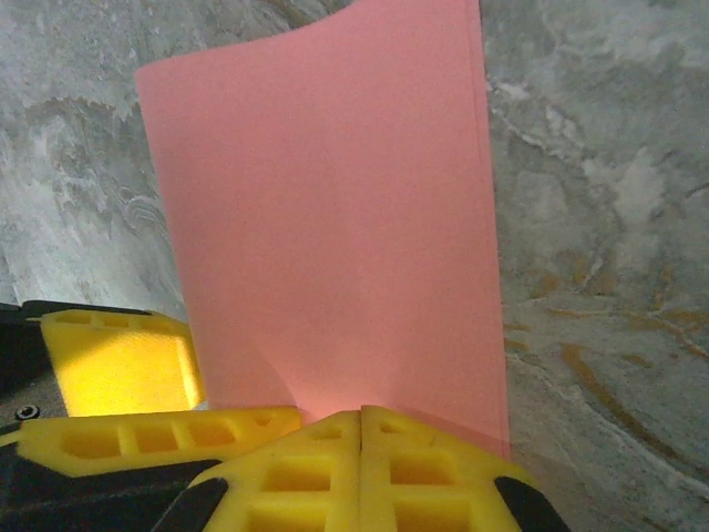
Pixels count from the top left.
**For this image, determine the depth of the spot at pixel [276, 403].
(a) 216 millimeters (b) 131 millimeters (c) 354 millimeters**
(b)

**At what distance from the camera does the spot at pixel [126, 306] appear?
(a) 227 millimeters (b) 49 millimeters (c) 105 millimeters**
(a)

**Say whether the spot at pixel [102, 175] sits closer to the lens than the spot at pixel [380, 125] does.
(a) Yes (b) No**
(b)

